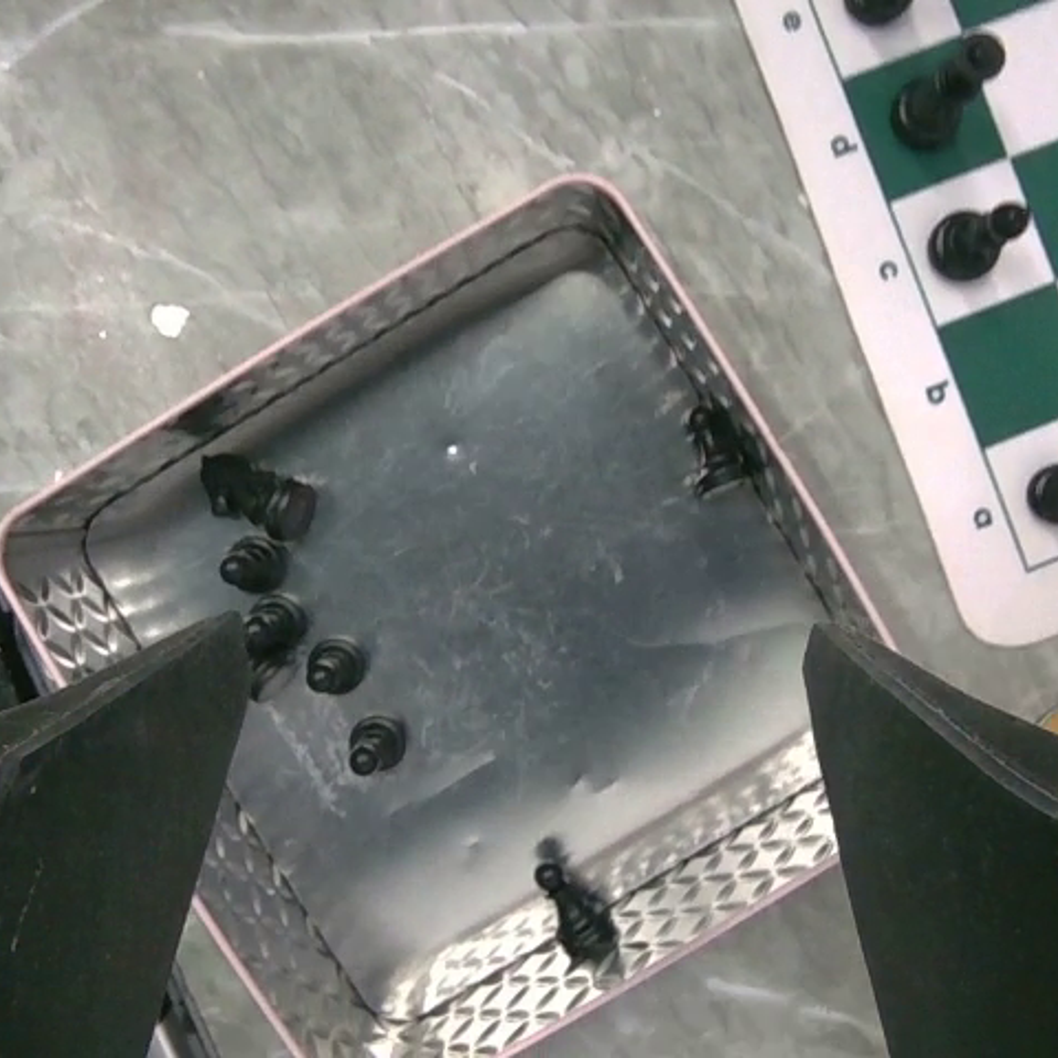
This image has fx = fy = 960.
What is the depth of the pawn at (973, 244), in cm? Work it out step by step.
Real span ≈ 2.3 cm
Edge pixels: (927, 252), (1016, 237)
Apparent span = √((1016 - 927)² + (252 - 237)²) = 90 px
Depth = focal length × real span / apparent span = 960 × 2.3 / 90 = 24.5 cm
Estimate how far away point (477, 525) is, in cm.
26.7
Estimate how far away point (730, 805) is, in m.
0.27
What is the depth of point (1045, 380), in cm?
26.9
